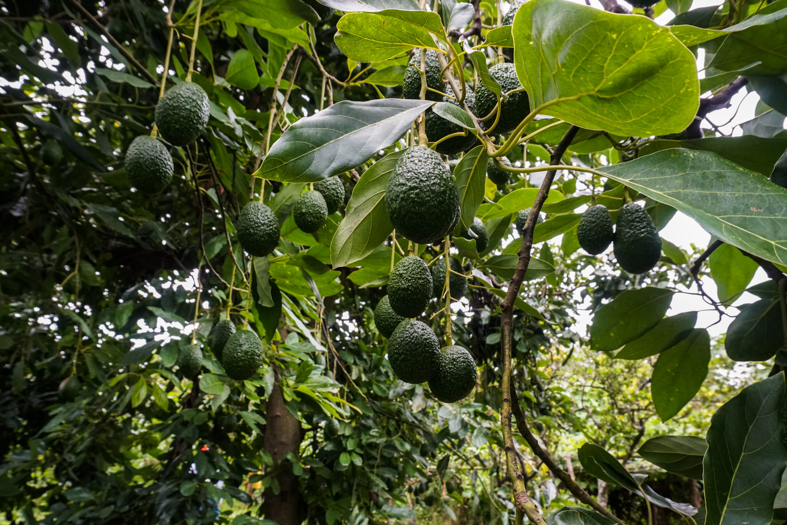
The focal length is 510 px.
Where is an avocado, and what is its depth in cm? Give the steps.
Position in the image: (422, 197)
Opposite edges: (415, 145), (428, 243)
Apparent size = sqrt((428 - 415)^2 + (243 - 145)^2) = 99 px
Actual size: about 9.4 cm
Distance = focal length * actual size / apparent size = 510 * 9.4 / 99 = 48.4 cm
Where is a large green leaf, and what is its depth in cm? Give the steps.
Position in the image: (338, 139)
Opposite edges: (255, 174), (431, 101)
Apparent size = sqrt((431 - 255)^2 + (174 - 101)^2) = 191 px
Actual size: about 17.8 cm
Distance = focal length * actual size / apparent size = 510 * 17.8 / 191 = 47.5 cm
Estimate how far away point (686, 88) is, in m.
0.385
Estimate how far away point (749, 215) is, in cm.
40.7
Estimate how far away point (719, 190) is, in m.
0.424
